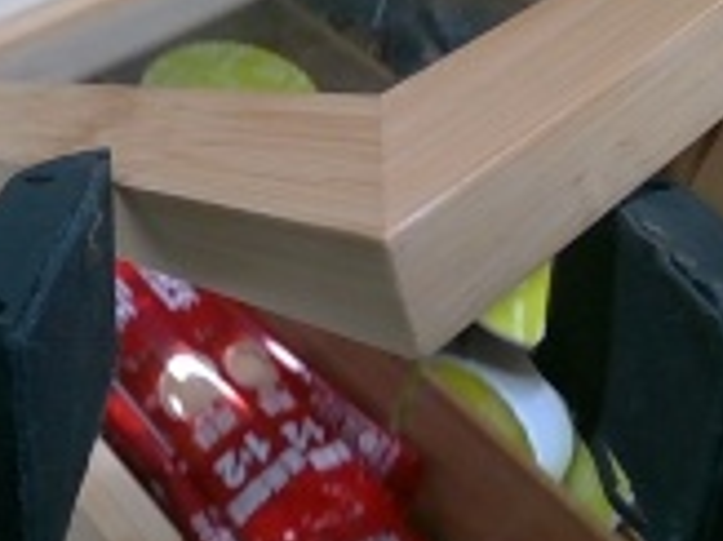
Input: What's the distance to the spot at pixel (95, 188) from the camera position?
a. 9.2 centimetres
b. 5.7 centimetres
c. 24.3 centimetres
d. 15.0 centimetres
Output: a
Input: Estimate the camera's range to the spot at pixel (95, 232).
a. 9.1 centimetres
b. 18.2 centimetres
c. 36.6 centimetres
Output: a
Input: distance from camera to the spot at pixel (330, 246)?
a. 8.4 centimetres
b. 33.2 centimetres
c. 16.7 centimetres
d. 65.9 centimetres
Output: a
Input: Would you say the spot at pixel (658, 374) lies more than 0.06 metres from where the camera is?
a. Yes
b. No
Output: a
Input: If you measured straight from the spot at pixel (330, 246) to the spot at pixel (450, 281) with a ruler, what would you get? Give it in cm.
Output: 1.1 centimetres
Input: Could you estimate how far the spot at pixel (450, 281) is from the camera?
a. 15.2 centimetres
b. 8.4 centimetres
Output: b
